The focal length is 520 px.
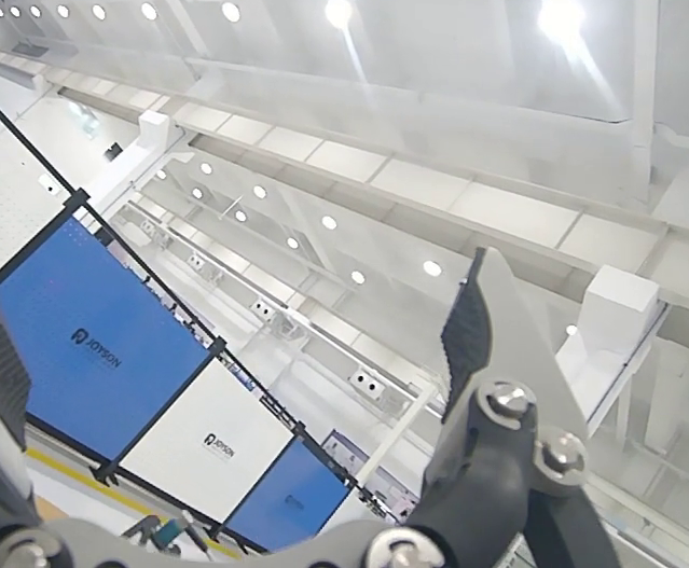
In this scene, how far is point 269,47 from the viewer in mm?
10971

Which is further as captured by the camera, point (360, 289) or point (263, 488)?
point (360, 289)

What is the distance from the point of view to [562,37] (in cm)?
789.2

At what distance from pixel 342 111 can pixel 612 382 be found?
6714 millimetres

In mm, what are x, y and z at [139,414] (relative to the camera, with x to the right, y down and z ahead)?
(-1264, 837, 3146)

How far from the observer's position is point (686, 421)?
1007.0 centimetres

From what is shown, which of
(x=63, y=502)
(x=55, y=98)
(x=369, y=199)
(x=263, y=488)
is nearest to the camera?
(x=63, y=502)

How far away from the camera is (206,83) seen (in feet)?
40.868

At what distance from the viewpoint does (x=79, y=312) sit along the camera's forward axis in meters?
2.556

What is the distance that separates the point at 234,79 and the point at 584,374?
9296 millimetres

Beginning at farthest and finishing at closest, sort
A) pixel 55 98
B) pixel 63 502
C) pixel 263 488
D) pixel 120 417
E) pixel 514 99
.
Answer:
pixel 55 98 → pixel 514 99 → pixel 263 488 → pixel 120 417 → pixel 63 502

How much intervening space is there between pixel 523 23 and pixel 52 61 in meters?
13.589

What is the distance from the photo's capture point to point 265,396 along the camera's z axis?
3981mm

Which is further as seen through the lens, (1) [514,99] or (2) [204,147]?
(2) [204,147]

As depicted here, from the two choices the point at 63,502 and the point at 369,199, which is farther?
the point at 369,199

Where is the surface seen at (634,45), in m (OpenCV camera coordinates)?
(3.922, -3.247, 7.539)

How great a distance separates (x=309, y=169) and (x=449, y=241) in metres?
3.193

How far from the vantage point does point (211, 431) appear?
3.682m

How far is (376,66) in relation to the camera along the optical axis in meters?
9.934

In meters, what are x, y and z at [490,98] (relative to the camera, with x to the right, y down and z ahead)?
(2.456, -3.167, 9.221)

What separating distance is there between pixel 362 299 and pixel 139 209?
21.275ft

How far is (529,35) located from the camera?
8121mm

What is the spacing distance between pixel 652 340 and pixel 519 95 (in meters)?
4.161
